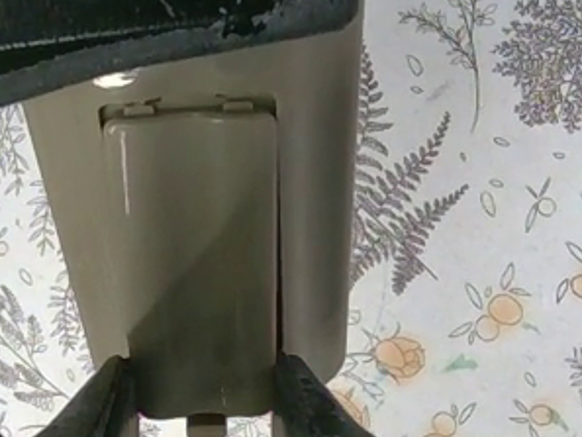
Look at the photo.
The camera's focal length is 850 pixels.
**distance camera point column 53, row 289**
about 35.9 cm

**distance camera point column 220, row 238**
about 13.1 cm

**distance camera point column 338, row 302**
about 15.3 cm

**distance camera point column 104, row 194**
about 12.6 cm

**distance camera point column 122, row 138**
about 11.9 cm

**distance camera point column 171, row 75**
about 11.7 cm

